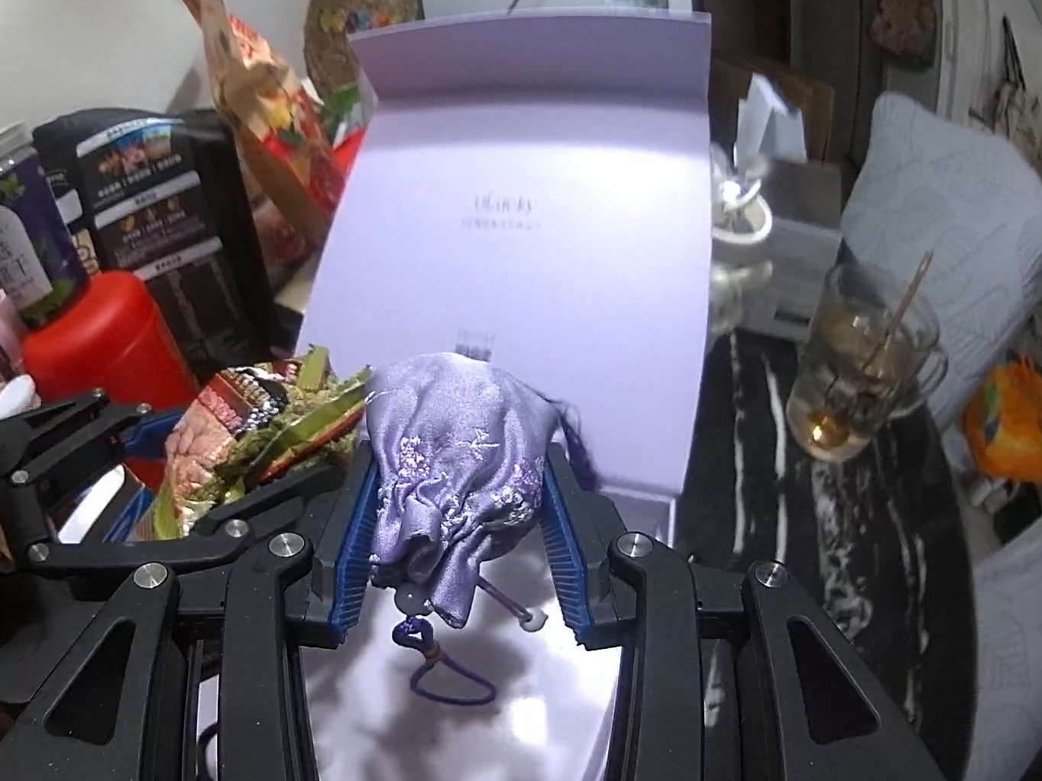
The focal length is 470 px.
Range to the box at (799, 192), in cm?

25.9 centimeters

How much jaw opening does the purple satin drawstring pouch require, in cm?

3.7 centimeters

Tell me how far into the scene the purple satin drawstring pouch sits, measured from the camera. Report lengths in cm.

10.6 centimeters

